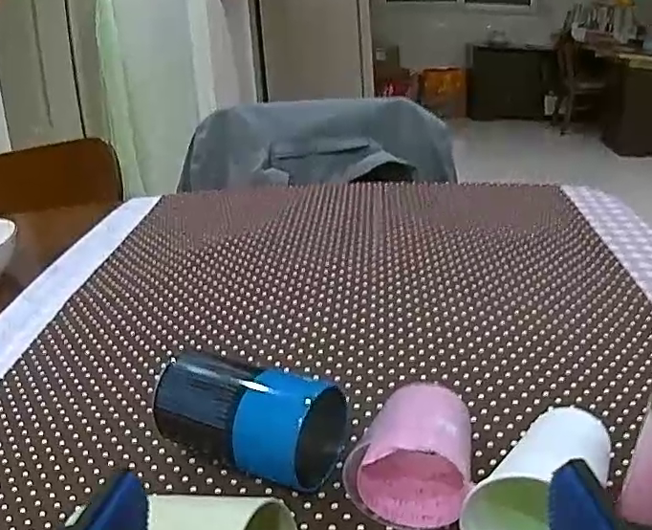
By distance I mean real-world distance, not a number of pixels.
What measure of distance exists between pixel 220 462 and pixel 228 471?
1.1 cm

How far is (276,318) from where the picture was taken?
532 mm

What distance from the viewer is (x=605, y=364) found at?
1.399 ft

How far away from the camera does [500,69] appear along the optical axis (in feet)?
14.832

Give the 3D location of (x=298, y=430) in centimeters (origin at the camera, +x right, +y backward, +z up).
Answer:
(-1.5, -30.6, -8.8)

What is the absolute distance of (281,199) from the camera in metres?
0.824

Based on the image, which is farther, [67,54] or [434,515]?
[67,54]

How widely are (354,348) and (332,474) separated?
14.4cm

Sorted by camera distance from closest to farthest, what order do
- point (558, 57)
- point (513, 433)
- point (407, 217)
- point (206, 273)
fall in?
point (513, 433) → point (206, 273) → point (407, 217) → point (558, 57)

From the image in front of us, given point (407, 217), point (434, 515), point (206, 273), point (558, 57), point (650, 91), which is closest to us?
point (434, 515)

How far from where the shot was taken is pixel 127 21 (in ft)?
7.298

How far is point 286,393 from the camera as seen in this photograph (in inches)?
12.70

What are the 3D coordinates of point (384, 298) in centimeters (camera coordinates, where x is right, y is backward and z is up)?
(5.5, -55.1, -3.1)

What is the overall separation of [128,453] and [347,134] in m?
0.825

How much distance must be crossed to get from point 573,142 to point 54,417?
4215 millimetres

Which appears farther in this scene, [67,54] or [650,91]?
[650,91]

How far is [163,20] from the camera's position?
2.241m

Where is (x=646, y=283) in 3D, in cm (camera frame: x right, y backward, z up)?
(33.0, -54.4, -1.4)

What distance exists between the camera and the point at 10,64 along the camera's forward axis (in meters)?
2.116

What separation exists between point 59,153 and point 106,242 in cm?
42.7

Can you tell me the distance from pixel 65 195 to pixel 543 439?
39.07 inches

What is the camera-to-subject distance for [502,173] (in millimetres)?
3328

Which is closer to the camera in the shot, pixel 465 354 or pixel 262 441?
pixel 262 441
